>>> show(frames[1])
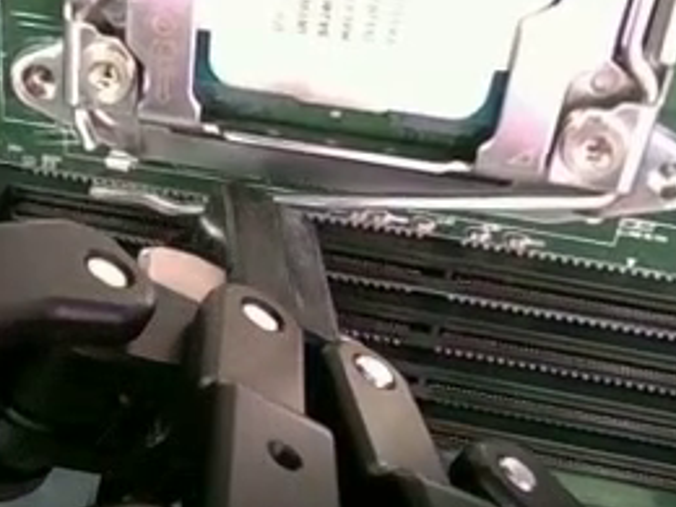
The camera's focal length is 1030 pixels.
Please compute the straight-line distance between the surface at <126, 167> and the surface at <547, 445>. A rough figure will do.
0.08 m
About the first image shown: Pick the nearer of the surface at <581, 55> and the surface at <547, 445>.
The surface at <581, 55>
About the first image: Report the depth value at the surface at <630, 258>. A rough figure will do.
0.16 m
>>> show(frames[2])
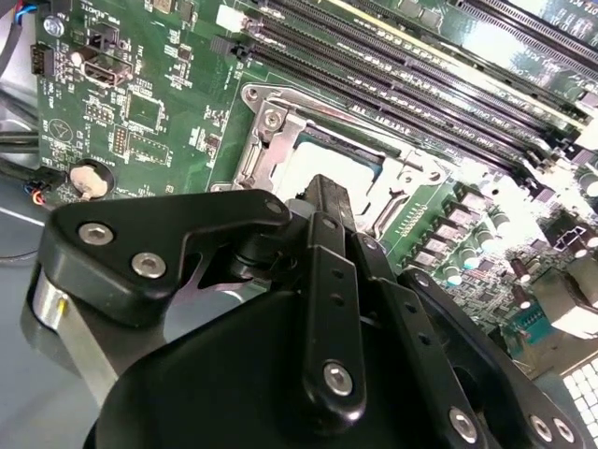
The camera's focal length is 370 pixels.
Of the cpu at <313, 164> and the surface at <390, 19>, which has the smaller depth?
The surface at <390, 19>
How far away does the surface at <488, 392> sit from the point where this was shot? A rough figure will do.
0.09 m
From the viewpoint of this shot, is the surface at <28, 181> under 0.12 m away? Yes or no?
No
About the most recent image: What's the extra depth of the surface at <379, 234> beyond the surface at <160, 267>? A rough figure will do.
0.12 m
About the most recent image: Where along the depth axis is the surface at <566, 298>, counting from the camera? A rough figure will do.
0.19 m
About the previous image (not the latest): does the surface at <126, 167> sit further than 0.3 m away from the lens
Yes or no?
No
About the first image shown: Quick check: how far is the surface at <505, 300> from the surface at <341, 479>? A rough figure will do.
0.06 m
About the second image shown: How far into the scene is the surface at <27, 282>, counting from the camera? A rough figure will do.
0.19 m
